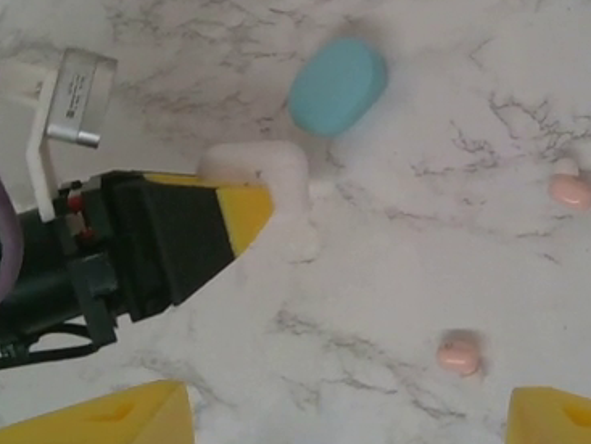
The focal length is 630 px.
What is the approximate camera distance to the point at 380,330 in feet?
1.18

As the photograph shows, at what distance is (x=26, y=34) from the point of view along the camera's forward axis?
1.737 ft

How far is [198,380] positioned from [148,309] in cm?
15.9

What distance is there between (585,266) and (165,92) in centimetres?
29.8

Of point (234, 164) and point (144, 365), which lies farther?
point (144, 365)

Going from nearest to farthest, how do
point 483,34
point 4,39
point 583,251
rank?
1. point 583,251
2. point 483,34
3. point 4,39

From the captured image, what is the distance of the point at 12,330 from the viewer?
0.28 meters

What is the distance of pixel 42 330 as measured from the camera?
0.29m

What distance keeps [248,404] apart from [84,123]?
21.2 centimetres

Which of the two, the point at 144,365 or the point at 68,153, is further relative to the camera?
the point at 68,153

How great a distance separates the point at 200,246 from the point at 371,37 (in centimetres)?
16.3

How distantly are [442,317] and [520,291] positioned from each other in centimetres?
4.5

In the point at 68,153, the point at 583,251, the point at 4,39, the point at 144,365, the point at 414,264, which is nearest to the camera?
the point at 583,251

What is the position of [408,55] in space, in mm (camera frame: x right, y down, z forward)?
(64, -95, 348)

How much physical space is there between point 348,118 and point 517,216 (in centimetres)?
10.5

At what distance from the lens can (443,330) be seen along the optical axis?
0.34 metres

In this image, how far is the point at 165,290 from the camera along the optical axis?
11.12 inches

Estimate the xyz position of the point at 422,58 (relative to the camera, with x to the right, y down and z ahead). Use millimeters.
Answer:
(72, -92, 343)

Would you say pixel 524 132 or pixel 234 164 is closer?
pixel 524 132

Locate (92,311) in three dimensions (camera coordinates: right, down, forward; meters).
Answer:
(-0.084, 0.037, 0.276)

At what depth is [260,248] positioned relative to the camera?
0.40m

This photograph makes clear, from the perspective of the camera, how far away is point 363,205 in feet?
1.20

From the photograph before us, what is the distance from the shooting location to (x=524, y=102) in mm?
314
